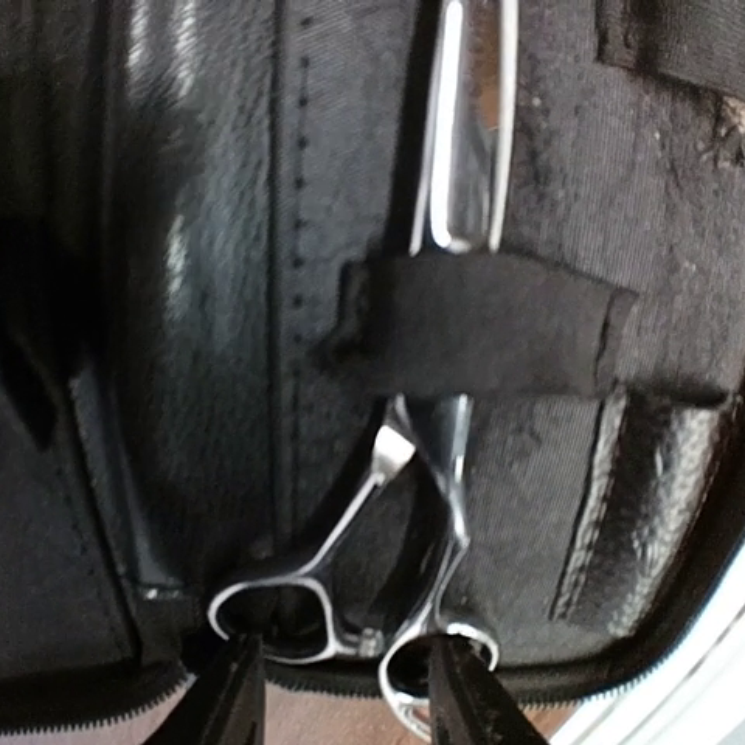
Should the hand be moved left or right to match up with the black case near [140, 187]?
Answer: Left.
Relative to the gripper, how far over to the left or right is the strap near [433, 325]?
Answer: Right 0.011 meters.
